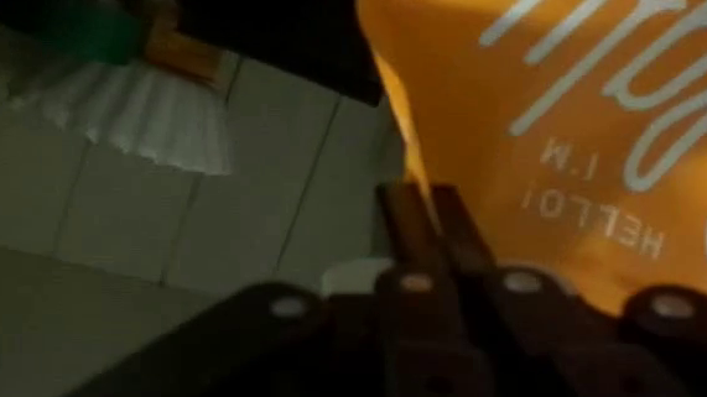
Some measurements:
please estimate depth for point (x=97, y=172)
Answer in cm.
57.7cm
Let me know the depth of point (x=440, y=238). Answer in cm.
14.7cm
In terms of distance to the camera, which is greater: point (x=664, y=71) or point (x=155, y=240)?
point (x=155, y=240)
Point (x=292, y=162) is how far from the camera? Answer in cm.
63.8cm
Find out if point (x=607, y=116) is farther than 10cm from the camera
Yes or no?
yes
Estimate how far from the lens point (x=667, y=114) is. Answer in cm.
17.7cm
